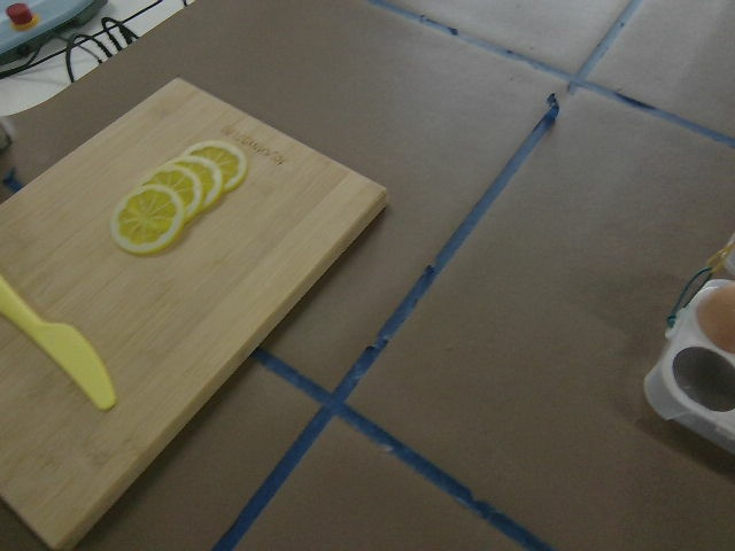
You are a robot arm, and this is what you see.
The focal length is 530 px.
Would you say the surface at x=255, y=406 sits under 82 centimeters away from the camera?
Yes
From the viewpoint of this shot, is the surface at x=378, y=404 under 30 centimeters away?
No
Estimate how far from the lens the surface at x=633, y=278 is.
Depth: 40.2 centimeters.
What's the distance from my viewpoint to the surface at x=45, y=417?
36.3 centimeters, roughly.
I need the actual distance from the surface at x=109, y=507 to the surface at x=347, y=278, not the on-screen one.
About 22.1 centimeters, straight-line.
